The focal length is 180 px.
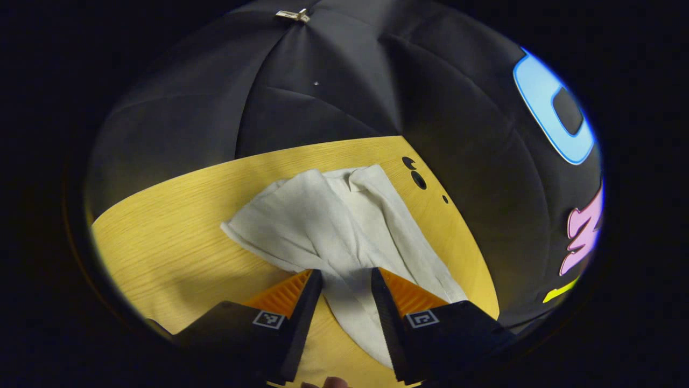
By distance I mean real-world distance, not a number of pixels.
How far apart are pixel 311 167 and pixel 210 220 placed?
14.2 centimetres

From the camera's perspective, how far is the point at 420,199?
32.3 cm

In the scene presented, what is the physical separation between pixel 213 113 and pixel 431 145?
603mm

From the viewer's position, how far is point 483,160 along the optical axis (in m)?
0.308

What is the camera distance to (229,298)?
9.3 cm

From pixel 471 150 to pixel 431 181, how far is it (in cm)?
14.8

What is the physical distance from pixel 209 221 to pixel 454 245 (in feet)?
1.368

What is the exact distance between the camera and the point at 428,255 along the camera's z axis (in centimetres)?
21.8

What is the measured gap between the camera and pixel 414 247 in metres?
0.207

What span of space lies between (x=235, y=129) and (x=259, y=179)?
0.376m

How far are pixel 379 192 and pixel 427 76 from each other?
1.206 feet

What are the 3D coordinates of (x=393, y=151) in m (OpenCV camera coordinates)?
(0.117, -0.126, 0.387)

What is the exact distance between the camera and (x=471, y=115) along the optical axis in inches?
10.56

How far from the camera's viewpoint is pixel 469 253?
0.335 meters

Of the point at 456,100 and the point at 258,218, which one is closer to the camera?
the point at 258,218

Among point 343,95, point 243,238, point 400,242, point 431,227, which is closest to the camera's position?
point 243,238

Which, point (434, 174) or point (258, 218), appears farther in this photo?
point (434, 174)

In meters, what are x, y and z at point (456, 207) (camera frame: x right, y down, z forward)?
(0.334, 0.033, 0.437)

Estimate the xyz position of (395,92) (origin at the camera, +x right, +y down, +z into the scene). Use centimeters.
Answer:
(14.4, -33.3, 38.2)

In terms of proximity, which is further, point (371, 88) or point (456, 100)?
point (371, 88)

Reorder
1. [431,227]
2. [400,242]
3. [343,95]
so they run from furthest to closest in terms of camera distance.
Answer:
[343,95], [431,227], [400,242]

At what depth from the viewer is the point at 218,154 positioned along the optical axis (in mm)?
412

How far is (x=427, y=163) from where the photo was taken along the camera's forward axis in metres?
0.462
